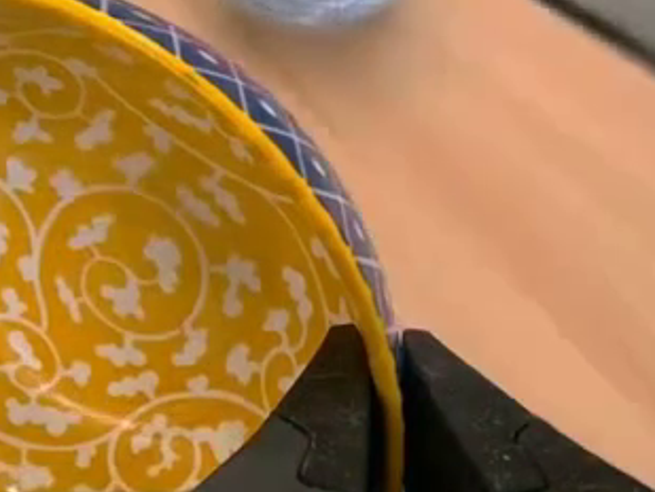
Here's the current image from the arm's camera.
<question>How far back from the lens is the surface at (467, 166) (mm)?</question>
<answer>314 mm</answer>
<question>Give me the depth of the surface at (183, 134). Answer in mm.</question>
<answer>123 mm</answer>
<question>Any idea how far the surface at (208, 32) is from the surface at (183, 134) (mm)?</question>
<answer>258 mm</answer>
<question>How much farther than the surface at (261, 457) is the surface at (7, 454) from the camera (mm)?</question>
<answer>73 mm</answer>
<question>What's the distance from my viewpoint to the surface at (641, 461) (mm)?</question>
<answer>236 mm</answer>
